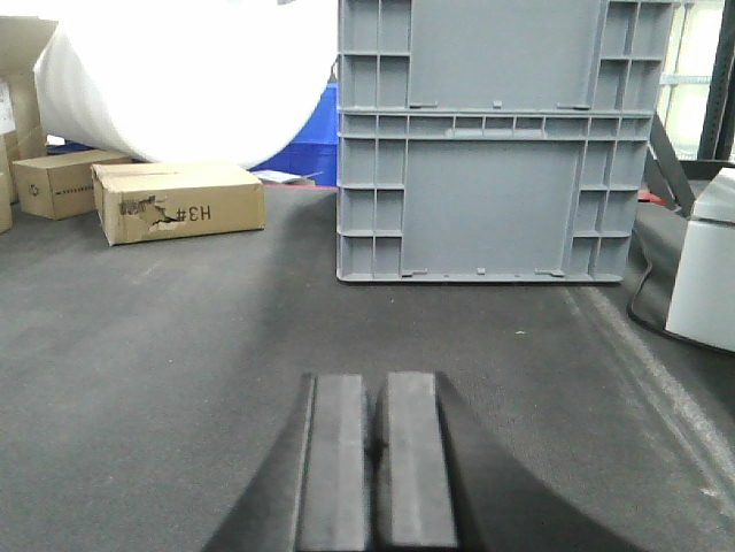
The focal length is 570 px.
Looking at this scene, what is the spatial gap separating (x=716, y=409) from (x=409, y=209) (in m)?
0.399

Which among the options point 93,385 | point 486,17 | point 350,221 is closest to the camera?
point 93,385

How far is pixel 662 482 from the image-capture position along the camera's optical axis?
0.417 meters

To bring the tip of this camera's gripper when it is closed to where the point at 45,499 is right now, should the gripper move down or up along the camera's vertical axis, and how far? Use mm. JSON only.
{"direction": "down", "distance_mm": 137}

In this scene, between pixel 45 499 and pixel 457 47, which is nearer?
pixel 45 499

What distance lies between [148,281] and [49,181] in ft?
1.291

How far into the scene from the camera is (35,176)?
1.022m

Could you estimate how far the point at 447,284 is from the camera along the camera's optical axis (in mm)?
772

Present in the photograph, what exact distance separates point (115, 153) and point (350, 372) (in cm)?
82.8

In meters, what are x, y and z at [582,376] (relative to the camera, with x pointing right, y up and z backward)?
(0.210, -0.117, -0.554)

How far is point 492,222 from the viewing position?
2.465 feet

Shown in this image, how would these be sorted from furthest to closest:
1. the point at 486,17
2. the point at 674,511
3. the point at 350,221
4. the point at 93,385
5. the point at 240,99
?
the point at 240,99, the point at 350,221, the point at 486,17, the point at 93,385, the point at 674,511

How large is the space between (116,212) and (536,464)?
733 mm

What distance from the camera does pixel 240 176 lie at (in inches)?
40.30

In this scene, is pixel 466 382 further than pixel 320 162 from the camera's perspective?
No

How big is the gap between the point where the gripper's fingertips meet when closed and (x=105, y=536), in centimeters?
32.8

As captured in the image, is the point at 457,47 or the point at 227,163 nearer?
the point at 457,47

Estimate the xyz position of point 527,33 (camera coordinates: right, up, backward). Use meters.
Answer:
(0.192, 0.265, -0.681)

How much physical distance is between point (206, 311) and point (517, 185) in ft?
1.390

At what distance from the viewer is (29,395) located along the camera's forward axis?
514 millimetres

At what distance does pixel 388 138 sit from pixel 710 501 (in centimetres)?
49.2

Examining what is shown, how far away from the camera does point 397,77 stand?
2.267 ft

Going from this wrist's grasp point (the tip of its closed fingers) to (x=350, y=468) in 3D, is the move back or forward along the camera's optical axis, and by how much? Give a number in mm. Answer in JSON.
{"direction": "back", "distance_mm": 36}

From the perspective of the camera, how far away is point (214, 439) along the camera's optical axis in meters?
0.457

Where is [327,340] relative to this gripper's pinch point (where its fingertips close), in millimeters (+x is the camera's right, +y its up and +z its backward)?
(-42, -63, -500)

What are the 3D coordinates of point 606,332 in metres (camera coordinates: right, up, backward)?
(0.271, -0.087, -0.643)

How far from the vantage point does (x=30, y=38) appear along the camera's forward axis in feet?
3.684
